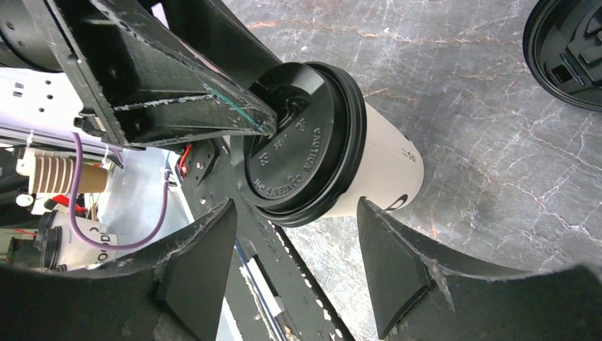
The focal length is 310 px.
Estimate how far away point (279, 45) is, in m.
0.382
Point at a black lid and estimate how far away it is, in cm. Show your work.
Pixel: (295, 166)
Opposite edges: (269, 218), (327, 65)
Apparent span = √((327 - 269)² + (218 - 65)²) = 164 px
Real span ≈ 8.6 cm
Distance from the camera = focal length × real span / apparent span = 310 × 8.6 / 164 = 16.3 cm
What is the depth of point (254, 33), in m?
0.428
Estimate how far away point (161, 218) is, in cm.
49.4
